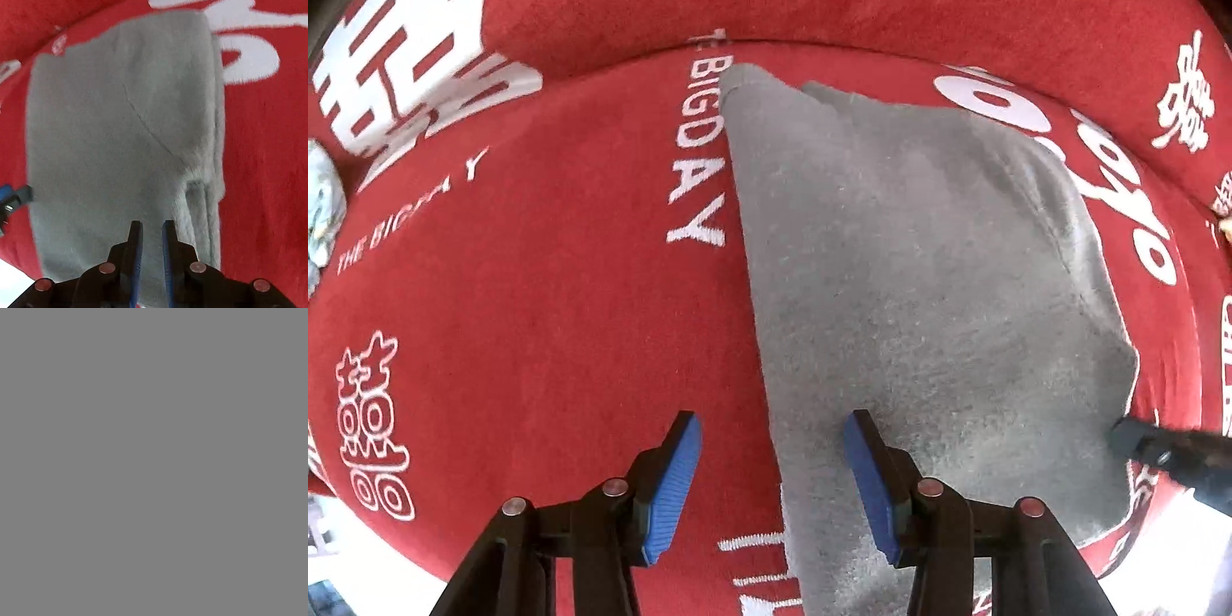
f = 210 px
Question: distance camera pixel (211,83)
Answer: 14.7 cm

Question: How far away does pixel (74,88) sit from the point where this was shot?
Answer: 19.9 cm

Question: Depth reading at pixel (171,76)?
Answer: 15.4 cm

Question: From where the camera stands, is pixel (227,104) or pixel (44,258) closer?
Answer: pixel (227,104)

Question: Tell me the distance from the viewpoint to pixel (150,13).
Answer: 24.0 cm

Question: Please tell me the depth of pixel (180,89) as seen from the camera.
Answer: 15.0 cm

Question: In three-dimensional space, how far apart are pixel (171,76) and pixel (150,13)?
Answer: 16.0 cm

